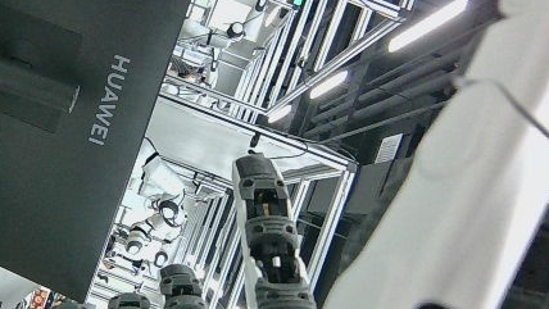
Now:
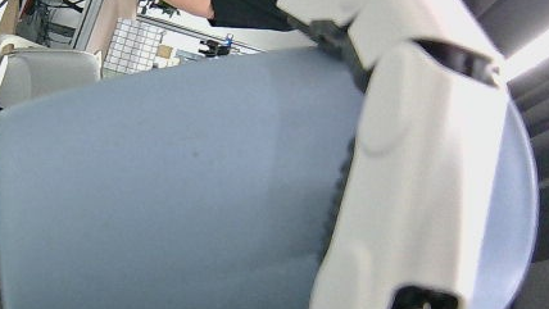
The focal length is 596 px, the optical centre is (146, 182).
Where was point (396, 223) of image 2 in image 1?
moved
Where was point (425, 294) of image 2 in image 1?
on the gripper
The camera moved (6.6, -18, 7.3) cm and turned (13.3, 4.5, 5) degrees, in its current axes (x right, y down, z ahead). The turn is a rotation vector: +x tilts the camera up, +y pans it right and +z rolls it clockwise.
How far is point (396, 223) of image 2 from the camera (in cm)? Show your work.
In image 1: it moved, so can't triangulate
Estimated depth ~ 8.8 cm
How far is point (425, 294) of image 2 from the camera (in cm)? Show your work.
In image 1: it moves with the camera, so can't triangulate
Estimated depth ~ 8.8 cm
